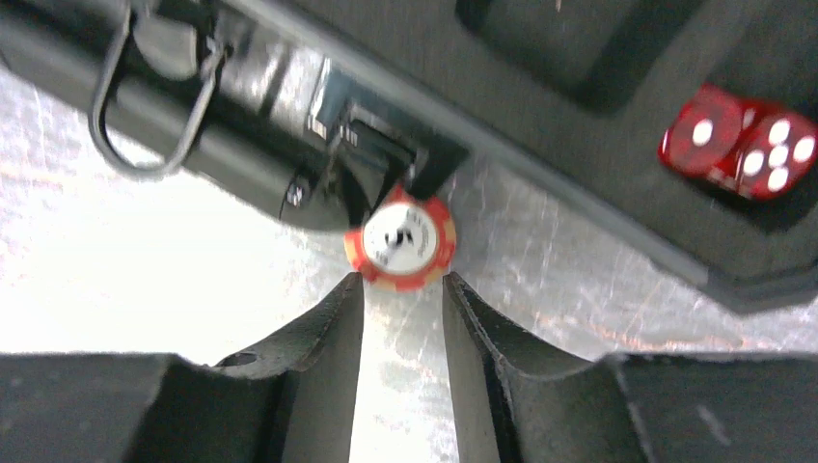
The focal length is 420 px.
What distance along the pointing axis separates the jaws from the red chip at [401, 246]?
0.8 centimetres

